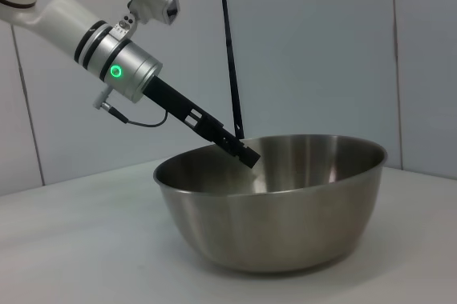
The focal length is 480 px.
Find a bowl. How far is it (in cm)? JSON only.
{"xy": [293, 213], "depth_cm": 39.6}
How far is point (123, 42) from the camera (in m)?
0.541
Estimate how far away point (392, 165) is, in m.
0.726
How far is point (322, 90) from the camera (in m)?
0.824
